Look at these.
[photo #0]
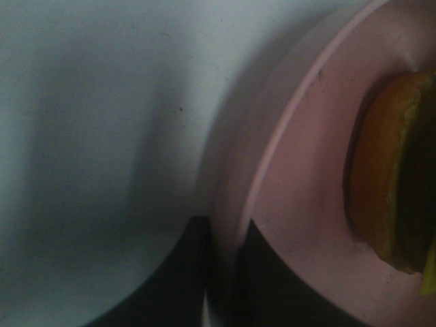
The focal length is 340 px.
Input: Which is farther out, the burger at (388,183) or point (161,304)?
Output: burger at (388,183)
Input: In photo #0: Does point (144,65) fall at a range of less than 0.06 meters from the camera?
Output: no
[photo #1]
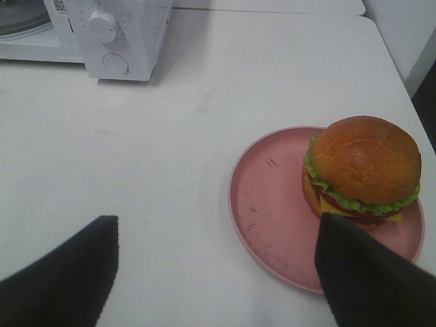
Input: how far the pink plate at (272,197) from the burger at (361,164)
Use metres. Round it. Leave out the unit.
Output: 0.11
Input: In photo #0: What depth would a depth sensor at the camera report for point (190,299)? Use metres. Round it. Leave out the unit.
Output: 0.07
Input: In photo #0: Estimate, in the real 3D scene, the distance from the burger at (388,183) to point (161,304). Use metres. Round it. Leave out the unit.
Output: 0.11
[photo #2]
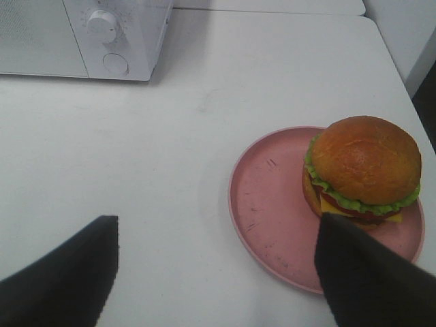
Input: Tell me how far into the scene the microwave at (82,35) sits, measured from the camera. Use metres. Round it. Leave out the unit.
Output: 0.46
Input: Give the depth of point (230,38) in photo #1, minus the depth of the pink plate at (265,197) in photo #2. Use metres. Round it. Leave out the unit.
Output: 0.22
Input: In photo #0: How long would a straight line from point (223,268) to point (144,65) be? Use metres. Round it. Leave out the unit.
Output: 0.07
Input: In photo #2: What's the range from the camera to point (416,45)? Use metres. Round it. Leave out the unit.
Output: 0.54
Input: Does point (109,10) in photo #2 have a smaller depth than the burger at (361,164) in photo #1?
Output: no
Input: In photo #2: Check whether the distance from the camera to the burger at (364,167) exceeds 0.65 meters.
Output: no
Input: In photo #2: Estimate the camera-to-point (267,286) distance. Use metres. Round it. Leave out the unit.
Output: 0.34
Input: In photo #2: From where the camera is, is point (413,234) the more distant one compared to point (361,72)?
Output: no
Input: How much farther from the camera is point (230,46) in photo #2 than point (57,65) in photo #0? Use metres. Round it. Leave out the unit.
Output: 0.50
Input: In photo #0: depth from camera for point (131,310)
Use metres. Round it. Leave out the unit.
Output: 0.06
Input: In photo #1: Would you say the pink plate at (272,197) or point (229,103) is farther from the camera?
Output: point (229,103)
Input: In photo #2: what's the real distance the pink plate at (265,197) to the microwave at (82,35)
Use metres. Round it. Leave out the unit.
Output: 0.32
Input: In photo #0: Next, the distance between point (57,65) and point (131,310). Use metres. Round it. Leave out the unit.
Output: 0.08
